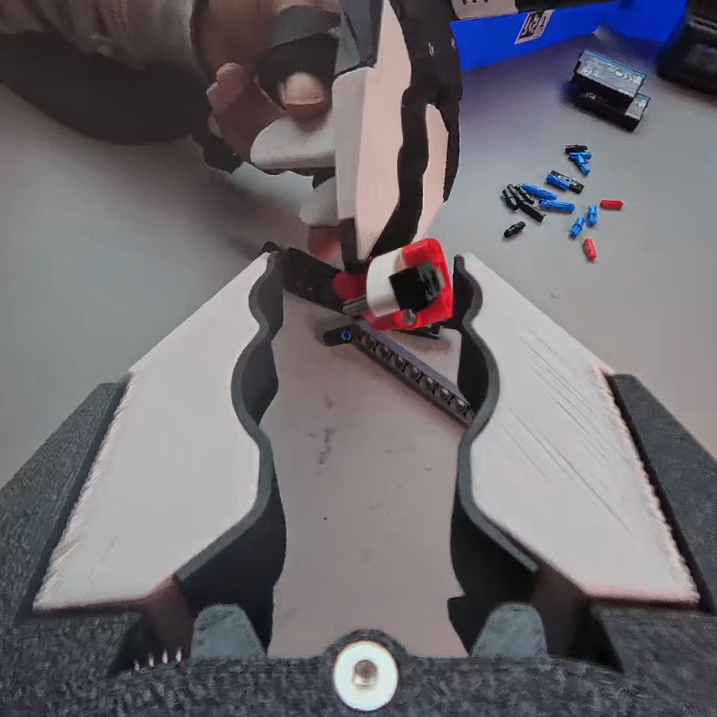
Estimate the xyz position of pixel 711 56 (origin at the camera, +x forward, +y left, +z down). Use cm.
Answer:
(47.1, -31.6, -26.9)

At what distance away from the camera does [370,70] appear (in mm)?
172

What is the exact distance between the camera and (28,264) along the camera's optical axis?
249 mm

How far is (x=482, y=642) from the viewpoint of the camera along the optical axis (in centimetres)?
6.0

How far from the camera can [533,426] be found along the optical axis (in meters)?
0.084

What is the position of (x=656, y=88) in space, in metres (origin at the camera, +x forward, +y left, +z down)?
(0.485, -0.272, -0.246)

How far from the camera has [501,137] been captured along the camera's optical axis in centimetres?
38.5

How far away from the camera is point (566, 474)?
0.077 m

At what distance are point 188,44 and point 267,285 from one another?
205mm

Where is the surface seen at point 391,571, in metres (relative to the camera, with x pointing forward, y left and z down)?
(0.205, -0.012, 0.074)

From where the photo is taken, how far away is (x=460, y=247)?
0.310 meters

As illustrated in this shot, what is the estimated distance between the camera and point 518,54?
0.466 m

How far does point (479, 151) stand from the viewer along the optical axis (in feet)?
1.218

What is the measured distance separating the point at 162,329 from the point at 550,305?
7.71 inches
